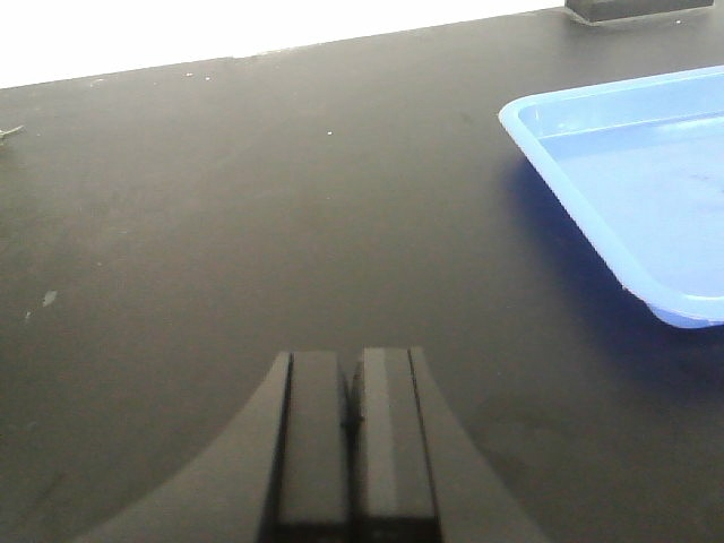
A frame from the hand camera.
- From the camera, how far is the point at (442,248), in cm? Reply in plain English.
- The point at (442,248) appears at a camera distance of 35.4 cm.
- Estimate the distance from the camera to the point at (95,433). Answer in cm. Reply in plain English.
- Judging by eye, the point at (95,433) is 27.2 cm from the camera.
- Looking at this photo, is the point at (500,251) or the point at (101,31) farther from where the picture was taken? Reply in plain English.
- Of the point at (500,251) and the point at (101,31), the more distant from the viewpoint is the point at (101,31).
